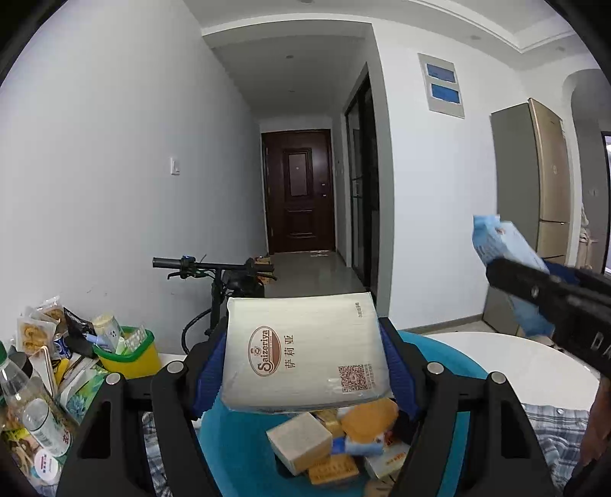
The surface at (334, 158) is less than 20 ft from camera, true?
Yes
Depth reading at the surface at (227, 126) in feet? Number only.
6.3
what is distance of the surface at (320, 220) to the camera
(Unit: feet) Number only.
13.6
Tell which is farther away: the surface at (134, 254) or the surface at (157, 190).
surface at (157, 190)
Can you tell me which is farther away, the surface at (389, 209) or the surface at (304, 151)?
surface at (304, 151)
I'd like to know the distance between the surface at (320, 220) and the surface at (157, 190). (Unit: feet) Number only.
11.0
